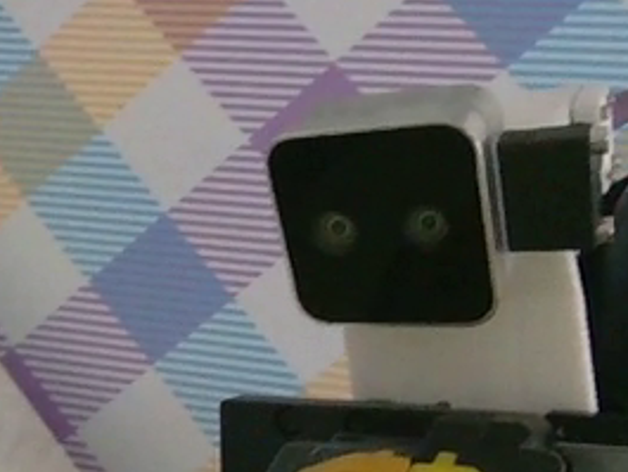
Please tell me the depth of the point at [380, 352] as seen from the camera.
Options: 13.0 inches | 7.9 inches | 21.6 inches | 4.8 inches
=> 7.9 inches
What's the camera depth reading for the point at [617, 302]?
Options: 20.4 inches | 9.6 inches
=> 9.6 inches
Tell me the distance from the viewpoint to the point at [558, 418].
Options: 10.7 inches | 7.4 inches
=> 7.4 inches
